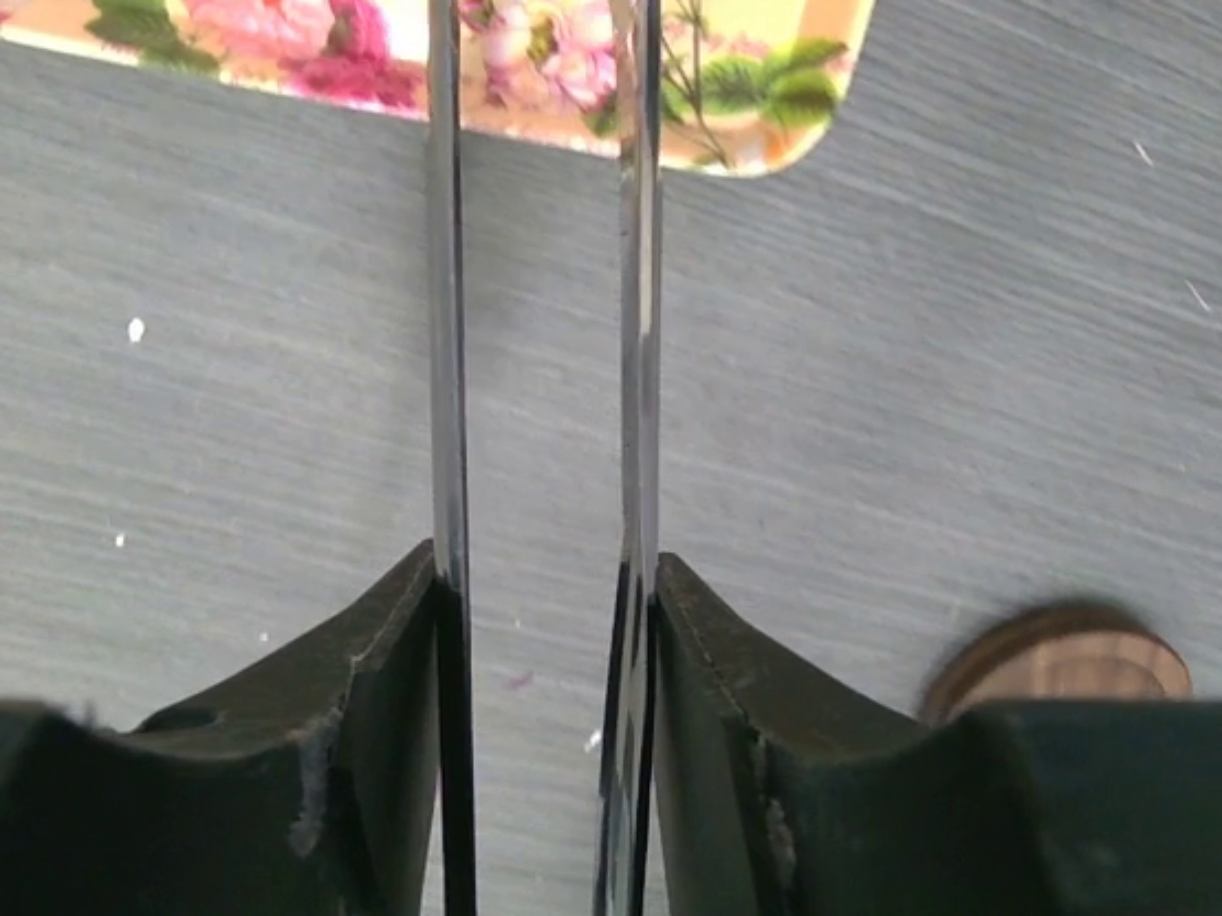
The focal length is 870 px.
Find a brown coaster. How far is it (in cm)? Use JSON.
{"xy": [1066, 650], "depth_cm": 26.8}
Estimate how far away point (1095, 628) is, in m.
0.270
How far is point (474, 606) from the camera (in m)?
0.261
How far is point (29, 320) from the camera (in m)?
0.215
